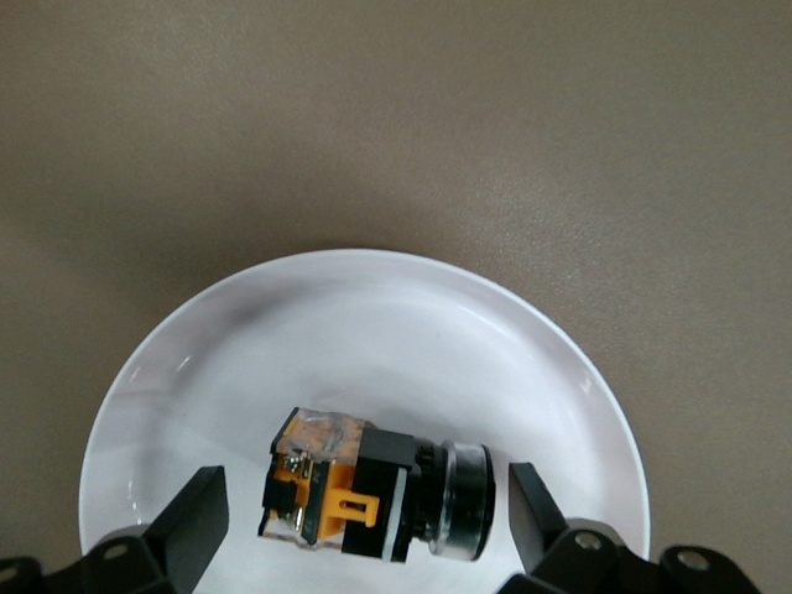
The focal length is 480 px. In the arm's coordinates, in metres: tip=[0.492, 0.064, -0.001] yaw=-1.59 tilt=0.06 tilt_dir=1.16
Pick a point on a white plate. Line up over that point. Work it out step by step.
White plate: pixel (400, 340)
Going straight down, the gripper lands at: (367, 473)
Error right in the picture ≈ 0.012 m
Error up in the picture ≈ 0.046 m
Picture right, in the arm's axes = (cos(yaw), sin(yaw)) = (cos(-1.59), sin(-1.59)) = (-0.019, -1.000)
Picture up, in the arm's axes = (-sin(yaw), cos(yaw)) = (1.000, -0.019)
Move = error right × picture right + error up × picture up = 0.012 × (-0.019, -1.000) + 0.046 × (1.000, -0.019) = (0.046, -0.013) m
New position = tip + move = (0.492, 0.064) + (0.046, -0.013) = (0.538, 0.051) m
Length of the move = √(0.046² + (-0.013)²) = 0.048 m
Lined up before moving (within 0.02 m)? 0.048 ≥ 0.02, so no
